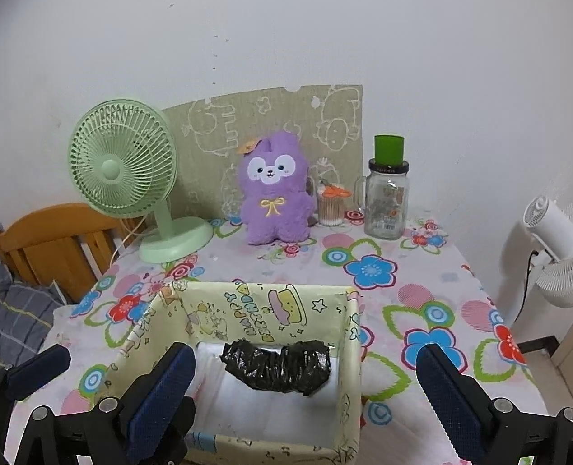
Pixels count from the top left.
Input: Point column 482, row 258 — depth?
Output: I'd estimate 638 millimetres.
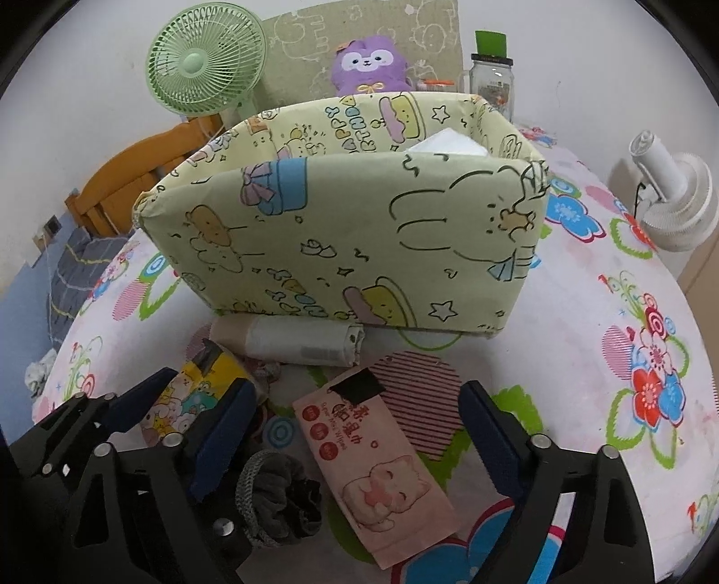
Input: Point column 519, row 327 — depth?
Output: I'd estimate 138 millimetres.
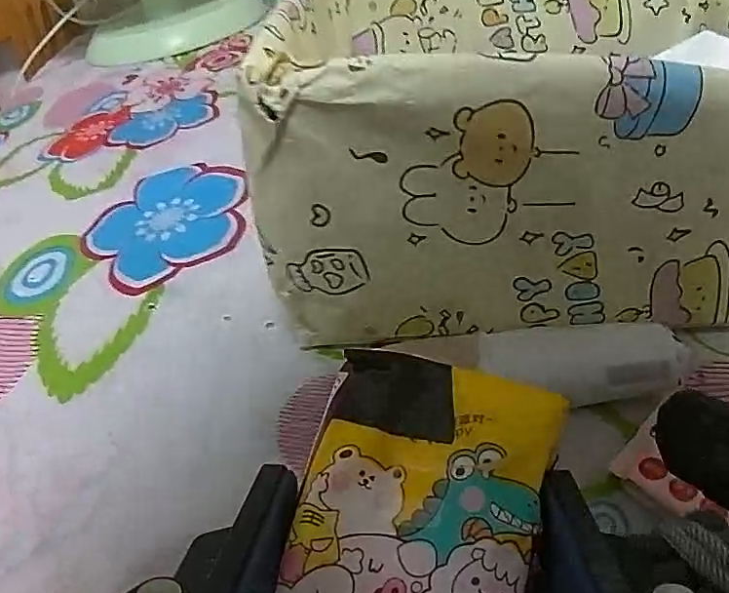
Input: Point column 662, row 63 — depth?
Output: I'd estimate 123 millimetres.
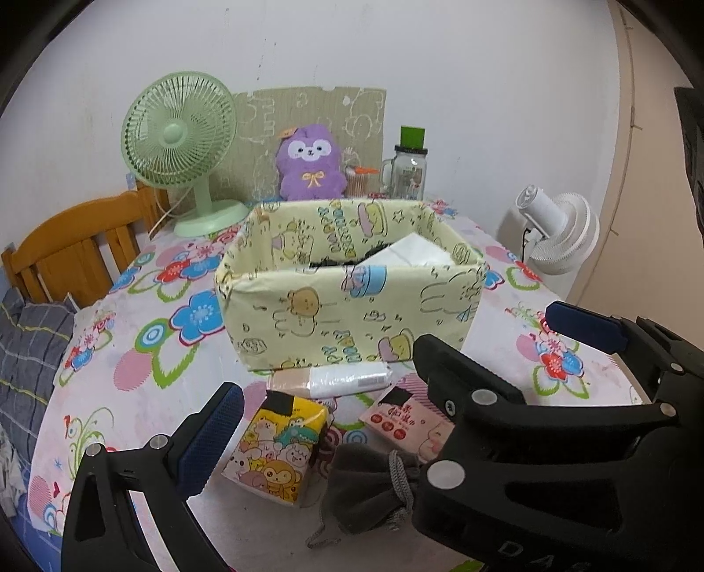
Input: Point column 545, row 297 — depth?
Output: I'd estimate 320 millimetres.
